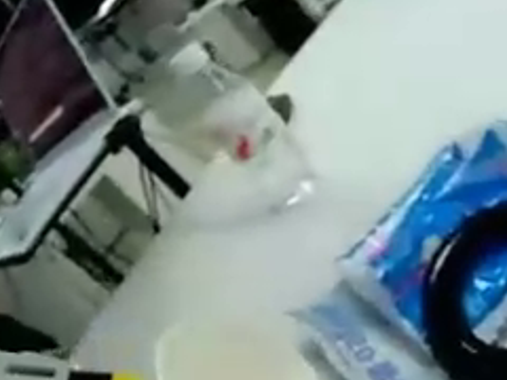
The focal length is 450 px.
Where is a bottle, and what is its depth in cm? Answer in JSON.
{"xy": [216, 112], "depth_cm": 38.5}
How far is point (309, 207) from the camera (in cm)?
41.2
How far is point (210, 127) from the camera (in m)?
0.40
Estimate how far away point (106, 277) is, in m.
1.79
